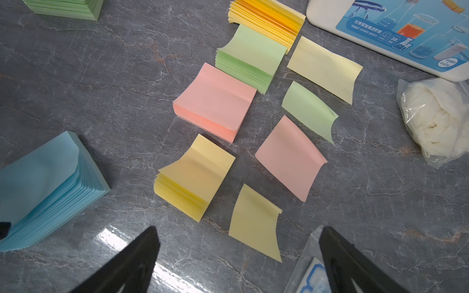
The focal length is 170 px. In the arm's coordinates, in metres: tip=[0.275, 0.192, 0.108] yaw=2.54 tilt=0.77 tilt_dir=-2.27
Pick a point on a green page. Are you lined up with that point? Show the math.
Green page: pixel (305, 106)
Going straight down, the gripper lands at: (231, 218)
Gap right in the picture ≈ 0.099 m
Gap up in the picture ≈ 0.133 m
Picture right, in the arm's axes = (cos(yaw), sin(yaw)) = (cos(2.54), sin(2.54)) = (-0.824, 0.566)
Picture up, in the arm's axes = (-sin(yaw), cos(yaw)) = (-0.566, -0.824)
Move = gap right × picture right + gap up × picture up = 0.099 × (-0.824, 0.566) + 0.133 × (-0.566, -0.824) = (-0.157, -0.054) m
Target = tip + move = (0.275, 0.192) + (-0.157, -0.054) = (0.118, 0.138) m
Length of the move = √((-0.157)² + (-0.054)²) = 0.166 m
Lined up (within 0.02 m)? 0.166 ≥ 0.02, so no
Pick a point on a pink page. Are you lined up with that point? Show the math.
Pink page: pixel (287, 154)
Going straight down, the gripper lands at: (231, 218)
Gap right in the picture ≈ 0.069 m
Gap up in the picture ≈ 0.069 m
Picture right, in the arm's axes = (cos(yaw), sin(yaw)) = (cos(2.54), sin(2.54)) = (-0.824, 0.566)
Picture up, in the arm's axes = (-sin(yaw), cos(yaw)) = (-0.566, -0.824)
Move = gap right × picture right + gap up × picture up = 0.069 × (-0.824, 0.566) + 0.069 × (-0.566, -0.824) = (-0.096, -0.018) m
Target = tip + move = (0.275, 0.192) + (-0.096, -0.018) = (0.179, 0.174) m
Length of the move = √((-0.096)² + (-0.018)²) = 0.098 m
Lined up (within 0.02 m)? 0.098 ≥ 0.02, so no
